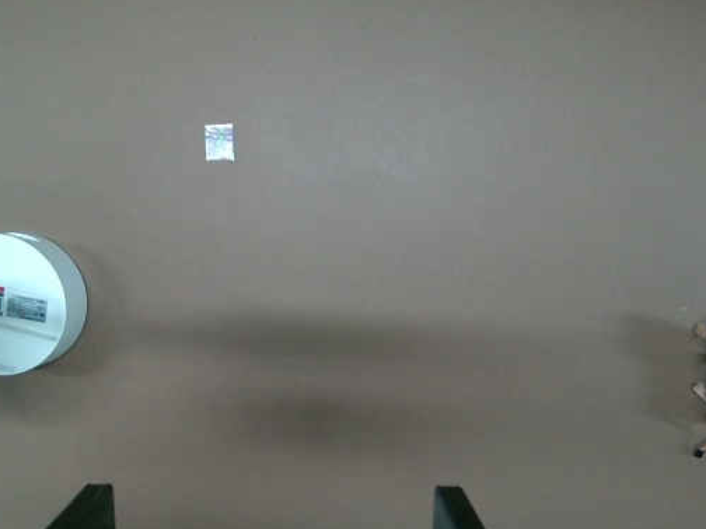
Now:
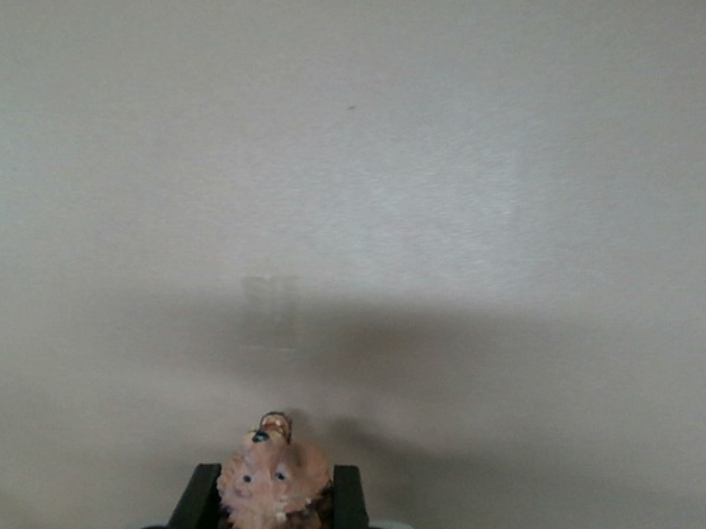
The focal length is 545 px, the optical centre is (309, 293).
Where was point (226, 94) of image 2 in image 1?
[190, 32]
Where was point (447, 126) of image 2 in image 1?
[298, 44]
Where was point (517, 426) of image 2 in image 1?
[340, 189]
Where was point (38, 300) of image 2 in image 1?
[98, 144]
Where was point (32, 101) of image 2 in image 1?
[88, 39]
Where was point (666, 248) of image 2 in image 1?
[402, 98]
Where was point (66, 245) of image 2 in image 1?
[111, 114]
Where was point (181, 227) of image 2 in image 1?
[171, 101]
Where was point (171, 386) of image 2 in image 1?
[171, 183]
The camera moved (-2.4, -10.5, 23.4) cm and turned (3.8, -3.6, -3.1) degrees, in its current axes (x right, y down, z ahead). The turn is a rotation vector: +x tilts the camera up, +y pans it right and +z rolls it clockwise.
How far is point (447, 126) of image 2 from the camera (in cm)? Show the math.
In image 1: (298, 44)
Lens distortion: small
Without the rotation = (298, 44) rotated by (-3.8, 3.6, 3.1) degrees = (344, 87)
Disparity in x = 344 − 447 = -103 px
Pixels from centre = 344 − 309 = 35 px
Depth = (focal length × move right − pixels from centre × move ahead) ÷ disparity = (545 × (-2.4) − 35 × 23.4) ÷ (-103) = (-1308 − 819) ÷ (-103) = -2127 ÷ (-103) = 20.7 cm
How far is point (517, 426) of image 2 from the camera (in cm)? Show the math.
In image 1: (340, 189)
Lens distortion: small
Without the rotation = (340, 189) rotated by (-3.8, 3.6, 3.1) degrees = (379, 228)
Disparity in y = 228 − 426 = -198 px
Pixels from centre = 228 − 293 = -65 px
Depth = (focal length × move down − pixels from centre × move ahead) ÷ disparity = (545 × (-10.5) − (-65) × 23.4) ÷ (-198) = (-5722.5 − (-1521)) ÷ (-198) = -4201.5 ÷ (-198) = 21.2 cm
